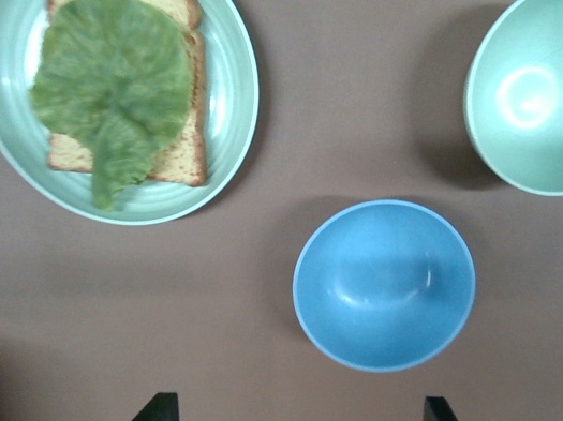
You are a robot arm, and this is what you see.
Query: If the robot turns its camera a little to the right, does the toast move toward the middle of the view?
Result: no
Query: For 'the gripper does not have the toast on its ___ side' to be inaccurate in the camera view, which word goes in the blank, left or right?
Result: left
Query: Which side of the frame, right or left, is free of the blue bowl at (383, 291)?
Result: left
